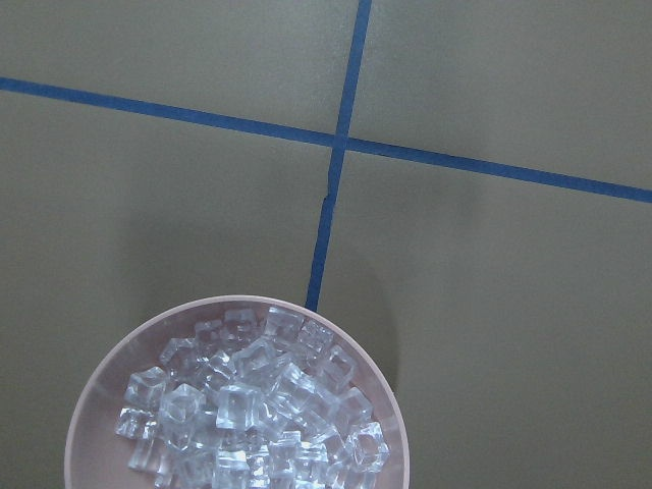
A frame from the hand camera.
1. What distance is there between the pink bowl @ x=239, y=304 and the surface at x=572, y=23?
13.8 inches
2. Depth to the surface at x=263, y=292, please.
14.8 inches
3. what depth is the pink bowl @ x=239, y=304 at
11.7 inches
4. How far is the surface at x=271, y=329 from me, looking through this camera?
12.5 inches
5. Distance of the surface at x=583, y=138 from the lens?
15.2 inches
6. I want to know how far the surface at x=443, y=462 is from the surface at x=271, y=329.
7.3 inches
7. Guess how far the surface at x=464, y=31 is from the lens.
15.2 inches
